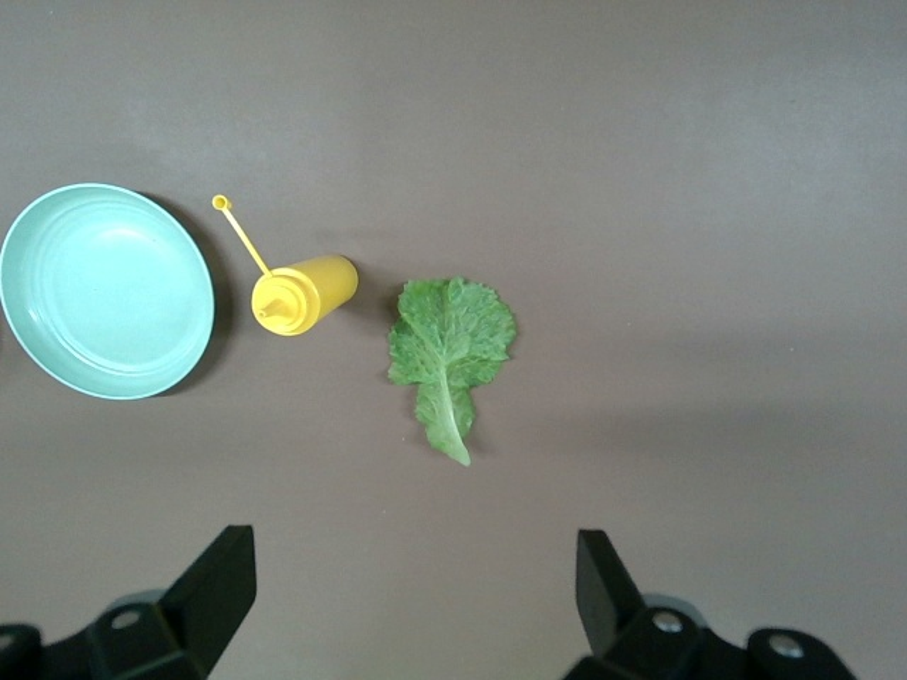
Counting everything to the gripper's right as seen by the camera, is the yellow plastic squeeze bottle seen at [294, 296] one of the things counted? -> no
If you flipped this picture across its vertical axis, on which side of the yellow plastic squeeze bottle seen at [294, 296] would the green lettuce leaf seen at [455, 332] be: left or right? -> left
